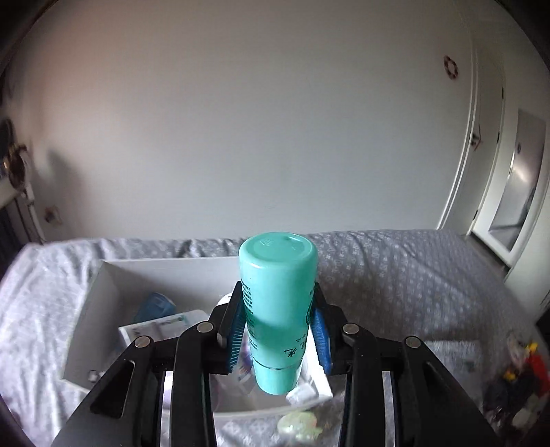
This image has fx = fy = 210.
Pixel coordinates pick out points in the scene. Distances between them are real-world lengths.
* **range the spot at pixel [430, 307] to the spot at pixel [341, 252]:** 9.2 in.
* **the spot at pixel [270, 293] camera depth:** 3.3 in.
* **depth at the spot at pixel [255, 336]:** 3.9 in.
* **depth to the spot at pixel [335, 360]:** 2.5 in.
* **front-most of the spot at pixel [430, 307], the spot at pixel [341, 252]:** The spot at pixel [430, 307].
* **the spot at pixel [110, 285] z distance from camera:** 10.5 in.
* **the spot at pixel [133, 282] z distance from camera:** 11.2 in.
